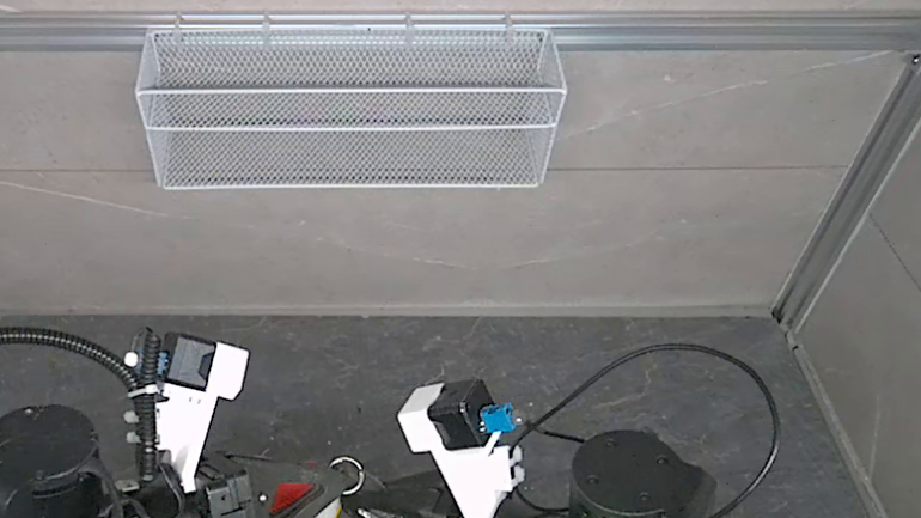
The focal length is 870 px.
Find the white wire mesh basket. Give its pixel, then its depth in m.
(404, 119), 0.900 m
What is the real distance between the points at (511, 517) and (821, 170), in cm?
83.9
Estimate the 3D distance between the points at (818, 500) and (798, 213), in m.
0.375
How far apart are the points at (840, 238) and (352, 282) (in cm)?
64.1
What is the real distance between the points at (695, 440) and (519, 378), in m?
0.232
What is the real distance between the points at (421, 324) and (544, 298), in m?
0.194
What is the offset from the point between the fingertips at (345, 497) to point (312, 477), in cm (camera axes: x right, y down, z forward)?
-2.1, -1.7, -3.7
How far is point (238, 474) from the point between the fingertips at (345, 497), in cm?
11.3
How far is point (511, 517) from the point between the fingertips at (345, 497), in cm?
11.9
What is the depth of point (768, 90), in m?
1.004
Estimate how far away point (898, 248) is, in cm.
106.4
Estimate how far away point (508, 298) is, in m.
1.266
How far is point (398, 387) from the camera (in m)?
1.149
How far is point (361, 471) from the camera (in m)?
0.568
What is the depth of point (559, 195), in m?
1.112
